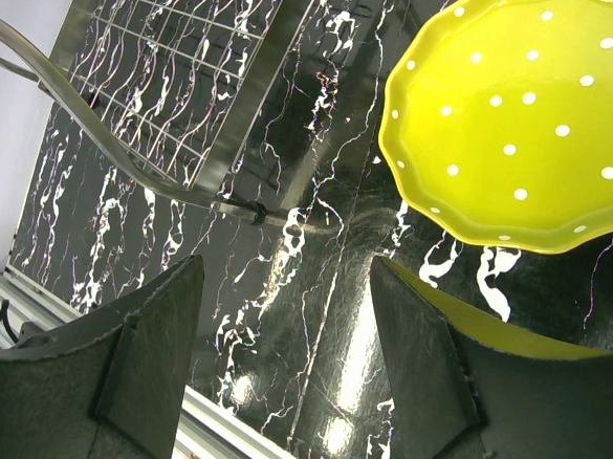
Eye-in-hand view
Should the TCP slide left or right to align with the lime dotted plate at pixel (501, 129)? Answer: right
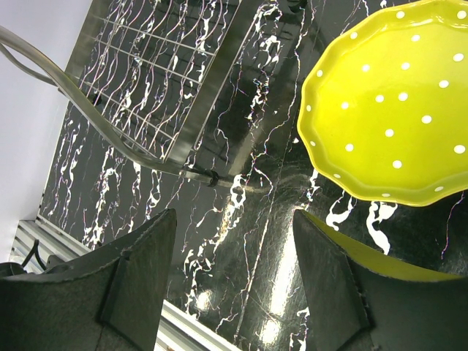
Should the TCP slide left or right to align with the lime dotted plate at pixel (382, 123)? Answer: right
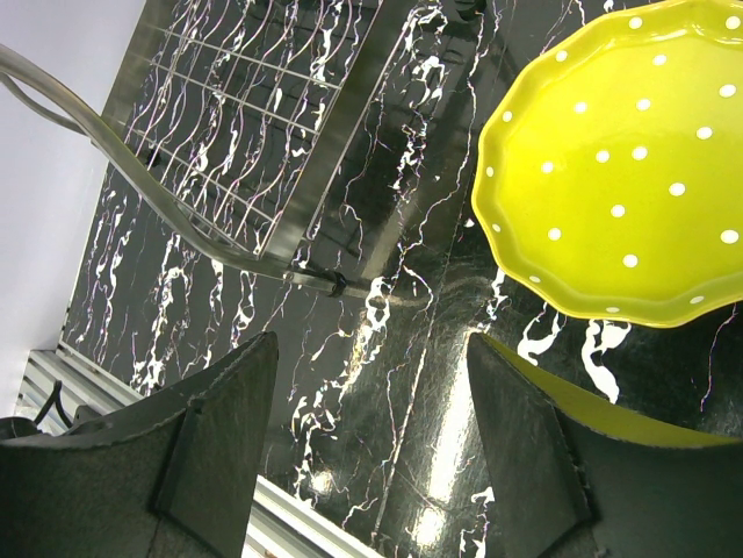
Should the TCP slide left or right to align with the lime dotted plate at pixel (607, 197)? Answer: right
